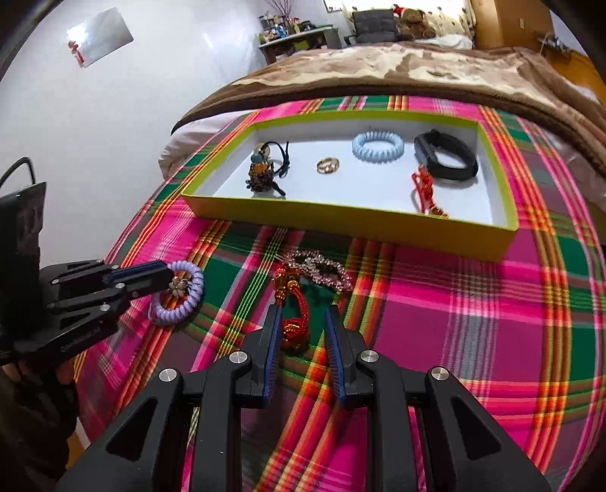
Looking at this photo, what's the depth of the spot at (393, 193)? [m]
About 0.168m.
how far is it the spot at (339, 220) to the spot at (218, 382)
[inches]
Around 4.5in.
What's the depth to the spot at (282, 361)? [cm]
About 12.2cm.
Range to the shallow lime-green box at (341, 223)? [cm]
Its depth is about 14.6cm.
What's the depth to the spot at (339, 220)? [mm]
144mm.
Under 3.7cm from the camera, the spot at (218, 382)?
no
